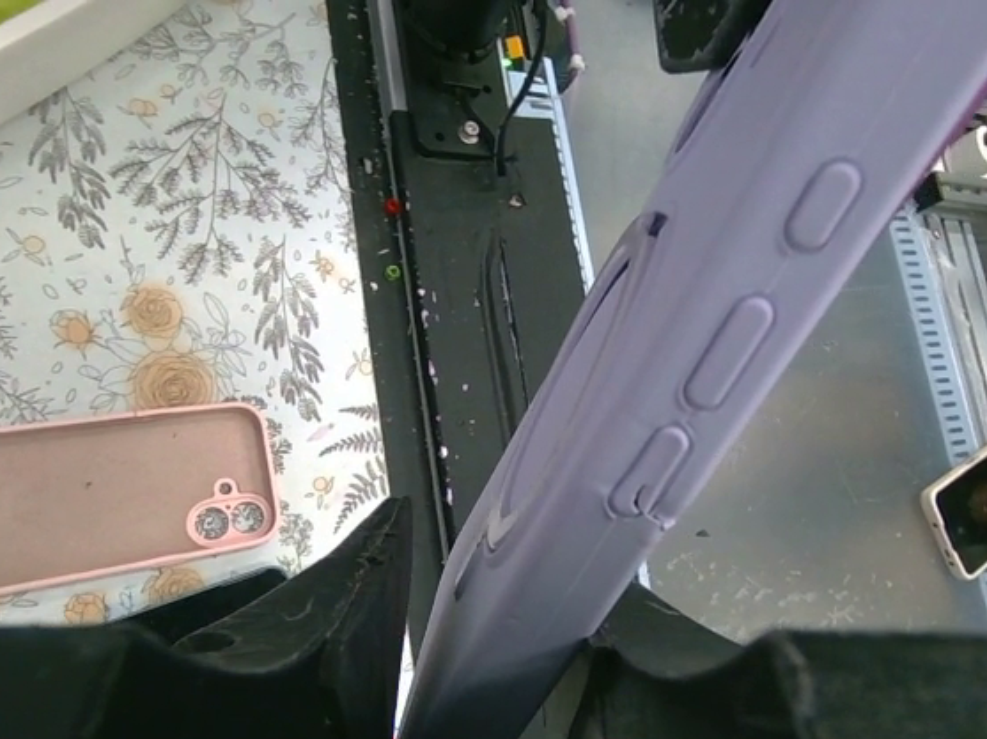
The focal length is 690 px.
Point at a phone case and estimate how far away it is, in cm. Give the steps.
Pixel: (29, 505)
Endpoints: (84, 420), (106, 575)
Apparent size = sqrt((106 - 84)**2 + (575 - 420)**2) = 157 px
True size ~ 7.5 cm
Depth = focal length * true size / apparent size = 690 * 7.5 / 157 = 33.0 cm
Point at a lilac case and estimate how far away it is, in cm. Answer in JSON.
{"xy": [805, 142], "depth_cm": 5.4}
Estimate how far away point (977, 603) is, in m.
0.567
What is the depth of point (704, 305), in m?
0.061
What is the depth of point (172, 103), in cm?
38.8
